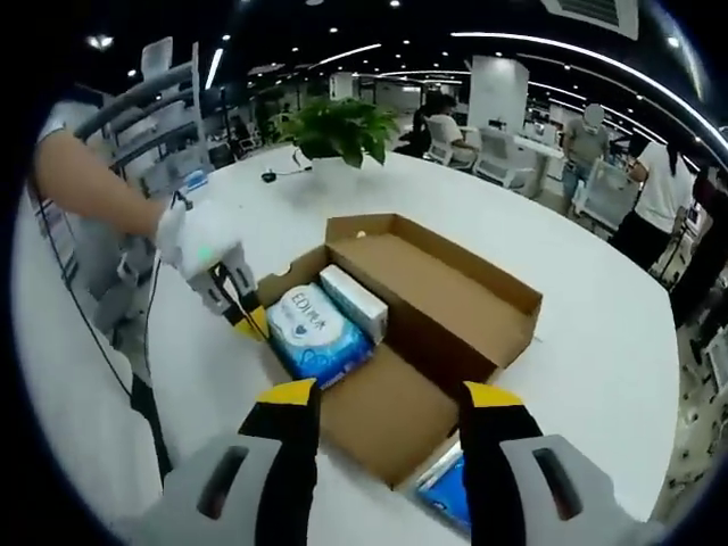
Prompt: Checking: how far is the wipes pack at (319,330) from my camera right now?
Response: About 0.271 m.

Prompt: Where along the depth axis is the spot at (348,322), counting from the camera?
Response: About 0.288 m.

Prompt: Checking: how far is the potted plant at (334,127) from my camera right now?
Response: About 0.561 m.

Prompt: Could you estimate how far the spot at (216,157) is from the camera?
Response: About 2.991 m.

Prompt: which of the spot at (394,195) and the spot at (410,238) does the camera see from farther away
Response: The spot at (394,195).

